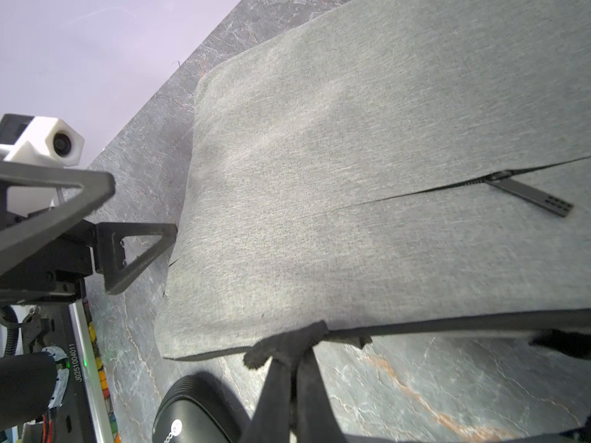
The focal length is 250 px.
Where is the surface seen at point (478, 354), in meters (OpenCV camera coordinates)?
(0.119, 0.081, 0.167)

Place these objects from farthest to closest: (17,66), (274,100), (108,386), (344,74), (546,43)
(17,66) > (108,386) > (274,100) > (344,74) > (546,43)

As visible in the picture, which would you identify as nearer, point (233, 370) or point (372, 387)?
point (372, 387)

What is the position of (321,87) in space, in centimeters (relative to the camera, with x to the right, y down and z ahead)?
(2.1, -10.4, 20.5)

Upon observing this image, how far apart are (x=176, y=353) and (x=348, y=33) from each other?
0.287 metres

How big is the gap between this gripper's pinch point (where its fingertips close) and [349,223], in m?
0.084

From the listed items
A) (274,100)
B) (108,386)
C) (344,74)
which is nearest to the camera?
(344,74)

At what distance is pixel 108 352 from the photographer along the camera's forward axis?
10.59 inches

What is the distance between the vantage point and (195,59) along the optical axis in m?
0.358

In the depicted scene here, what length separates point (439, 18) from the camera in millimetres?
179

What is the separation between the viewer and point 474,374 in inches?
6.51

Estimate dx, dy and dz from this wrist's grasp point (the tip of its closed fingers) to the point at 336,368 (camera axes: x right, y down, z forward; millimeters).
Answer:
(34, 55, 95)

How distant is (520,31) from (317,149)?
13.6cm

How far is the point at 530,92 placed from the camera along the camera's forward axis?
0.139 metres

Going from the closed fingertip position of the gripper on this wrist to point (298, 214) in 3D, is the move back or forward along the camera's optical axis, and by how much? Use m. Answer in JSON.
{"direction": "forward", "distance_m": 0.075}

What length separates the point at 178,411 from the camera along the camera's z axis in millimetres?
199

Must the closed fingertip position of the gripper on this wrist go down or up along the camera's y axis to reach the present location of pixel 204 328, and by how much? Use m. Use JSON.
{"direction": "down", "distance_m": 0.022}

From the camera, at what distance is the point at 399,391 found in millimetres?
176

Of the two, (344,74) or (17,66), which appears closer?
(344,74)

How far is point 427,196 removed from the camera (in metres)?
0.142

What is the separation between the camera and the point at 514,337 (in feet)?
0.524

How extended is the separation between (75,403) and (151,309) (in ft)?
0.396

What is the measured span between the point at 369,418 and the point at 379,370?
30mm

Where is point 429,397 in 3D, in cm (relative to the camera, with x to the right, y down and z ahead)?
(8.9, 10.9, 17.0)

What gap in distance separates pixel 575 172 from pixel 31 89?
57.2 cm

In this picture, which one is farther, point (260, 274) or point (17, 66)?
point (17, 66)

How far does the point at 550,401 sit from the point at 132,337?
1.128 ft
